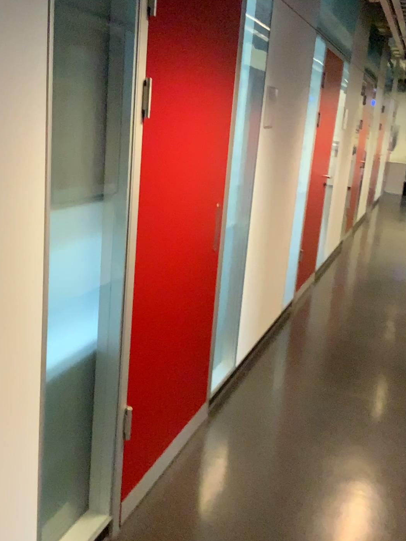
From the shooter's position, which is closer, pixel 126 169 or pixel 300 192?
pixel 126 169

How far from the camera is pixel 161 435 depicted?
2.61 meters

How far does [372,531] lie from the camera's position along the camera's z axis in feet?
7.91

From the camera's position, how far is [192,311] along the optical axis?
9.09 ft

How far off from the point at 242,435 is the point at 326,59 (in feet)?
10.4

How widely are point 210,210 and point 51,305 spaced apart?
4.10 feet

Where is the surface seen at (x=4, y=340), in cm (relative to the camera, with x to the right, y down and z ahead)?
(-47, 17, 145)

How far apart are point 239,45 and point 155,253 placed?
1.19m

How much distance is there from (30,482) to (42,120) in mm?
950

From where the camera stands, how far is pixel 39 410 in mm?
1646

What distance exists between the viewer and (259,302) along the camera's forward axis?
403 centimetres

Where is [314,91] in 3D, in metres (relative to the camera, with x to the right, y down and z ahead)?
(0.84, -1.35, 4.61)

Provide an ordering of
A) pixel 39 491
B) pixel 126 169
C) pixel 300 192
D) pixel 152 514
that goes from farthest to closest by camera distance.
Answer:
pixel 300 192, pixel 152 514, pixel 126 169, pixel 39 491

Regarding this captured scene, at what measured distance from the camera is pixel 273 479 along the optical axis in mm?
2703

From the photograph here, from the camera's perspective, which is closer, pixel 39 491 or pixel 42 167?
pixel 42 167

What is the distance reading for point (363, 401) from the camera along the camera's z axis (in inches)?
140

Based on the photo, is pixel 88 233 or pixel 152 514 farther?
pixel 152 514

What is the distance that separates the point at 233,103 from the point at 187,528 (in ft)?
6.06

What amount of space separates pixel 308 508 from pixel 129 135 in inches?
65.5

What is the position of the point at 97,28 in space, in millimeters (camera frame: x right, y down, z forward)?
(-317, -729, 1835)

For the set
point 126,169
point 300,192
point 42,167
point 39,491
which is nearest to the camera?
point 42,167

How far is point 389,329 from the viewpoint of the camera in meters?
4.88

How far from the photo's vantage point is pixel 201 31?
2331 millimetres
